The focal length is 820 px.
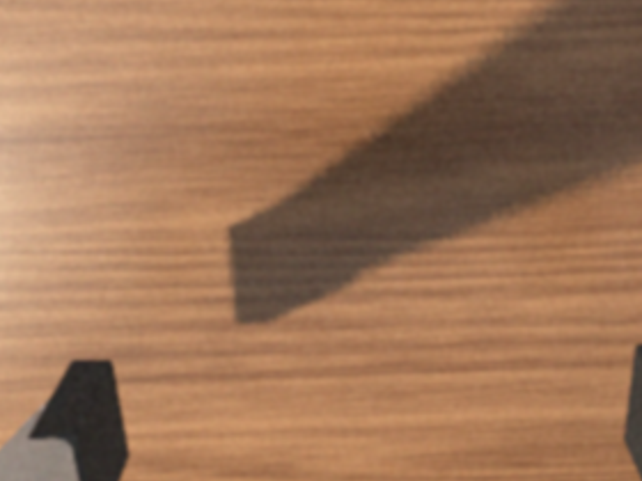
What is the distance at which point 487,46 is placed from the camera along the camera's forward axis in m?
0.130

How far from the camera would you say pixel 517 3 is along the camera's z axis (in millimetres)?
127

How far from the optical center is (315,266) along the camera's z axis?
147 millimetres

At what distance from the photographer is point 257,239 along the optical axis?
0.145 meters

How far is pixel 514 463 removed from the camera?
0.164 metres

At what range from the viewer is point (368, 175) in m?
0.140

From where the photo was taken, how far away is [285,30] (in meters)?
0.130

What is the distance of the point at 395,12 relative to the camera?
0.128 metres
